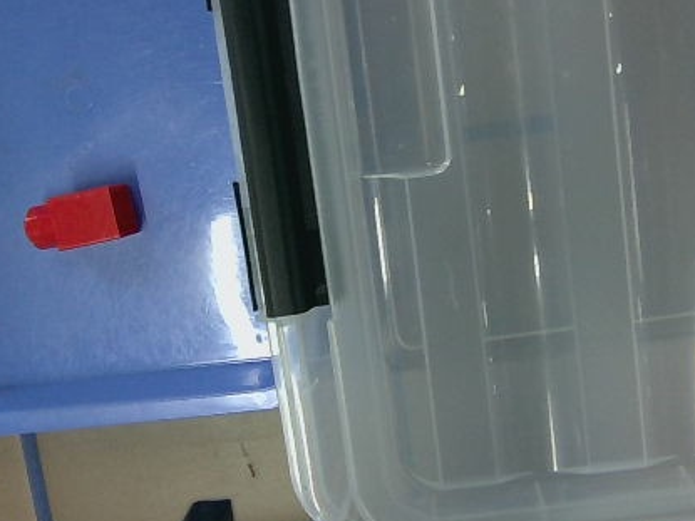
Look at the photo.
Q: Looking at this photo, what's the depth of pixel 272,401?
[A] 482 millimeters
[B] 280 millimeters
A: [A] 482 millimeters
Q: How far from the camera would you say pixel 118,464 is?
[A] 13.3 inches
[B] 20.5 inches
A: [B] 20.5 inches
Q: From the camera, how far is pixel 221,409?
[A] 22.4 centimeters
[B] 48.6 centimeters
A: [B] 48.6 centimeters
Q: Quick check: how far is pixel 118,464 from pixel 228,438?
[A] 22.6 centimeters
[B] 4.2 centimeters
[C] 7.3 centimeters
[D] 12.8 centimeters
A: [C] 7.3 centimeters
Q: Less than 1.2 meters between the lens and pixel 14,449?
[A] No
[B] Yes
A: [B] Yes
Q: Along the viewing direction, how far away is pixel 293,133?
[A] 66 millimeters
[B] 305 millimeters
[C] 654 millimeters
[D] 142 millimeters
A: [B] 305 millimeters
